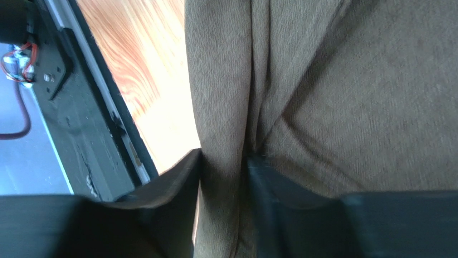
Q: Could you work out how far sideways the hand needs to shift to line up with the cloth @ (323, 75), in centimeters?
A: right: 5.3 cm
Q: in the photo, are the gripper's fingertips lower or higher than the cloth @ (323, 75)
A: lower
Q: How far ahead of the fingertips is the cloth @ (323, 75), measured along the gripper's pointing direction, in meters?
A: 0.018 m
